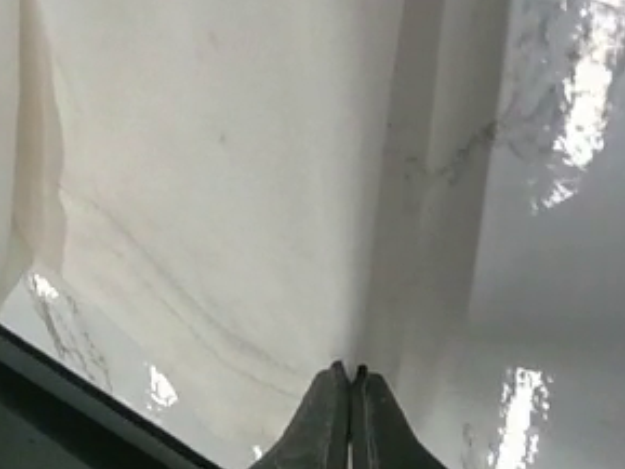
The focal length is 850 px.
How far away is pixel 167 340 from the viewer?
19.7 centimetres

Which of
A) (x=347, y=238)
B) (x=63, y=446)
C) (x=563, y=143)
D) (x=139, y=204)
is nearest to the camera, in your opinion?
(x=563, y=143)

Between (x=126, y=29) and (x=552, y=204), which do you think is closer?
(x=552, y=204)

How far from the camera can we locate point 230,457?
0.210 metres

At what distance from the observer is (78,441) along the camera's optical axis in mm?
260

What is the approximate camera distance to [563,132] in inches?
4.75

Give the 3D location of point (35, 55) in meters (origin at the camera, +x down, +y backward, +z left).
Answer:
(-0.039, -0.188, 0.060)

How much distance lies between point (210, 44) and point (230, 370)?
0.234 feet

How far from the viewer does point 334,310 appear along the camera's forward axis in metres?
0.157

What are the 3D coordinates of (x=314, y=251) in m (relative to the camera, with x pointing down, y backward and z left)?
(0.003, -0.155, -0.001)

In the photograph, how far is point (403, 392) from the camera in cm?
16.2

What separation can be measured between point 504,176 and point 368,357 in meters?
0.051

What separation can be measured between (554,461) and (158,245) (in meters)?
0.093

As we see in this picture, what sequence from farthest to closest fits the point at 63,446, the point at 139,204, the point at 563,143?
1. the point at 63,446
2. the point at 139,204
3. the point at 563,143

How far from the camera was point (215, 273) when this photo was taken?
0.577 feet

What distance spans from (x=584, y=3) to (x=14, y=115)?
128 mm

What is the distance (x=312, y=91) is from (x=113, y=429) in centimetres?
14.6

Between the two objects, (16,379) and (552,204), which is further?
(16,379)

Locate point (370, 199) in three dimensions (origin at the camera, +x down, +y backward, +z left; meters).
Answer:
(-0.006, -0.146, -0.010)

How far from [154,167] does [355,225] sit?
51 mm

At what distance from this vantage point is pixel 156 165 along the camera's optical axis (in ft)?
0.575

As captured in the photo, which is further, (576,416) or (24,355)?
(24,355)

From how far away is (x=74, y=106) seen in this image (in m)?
0.186
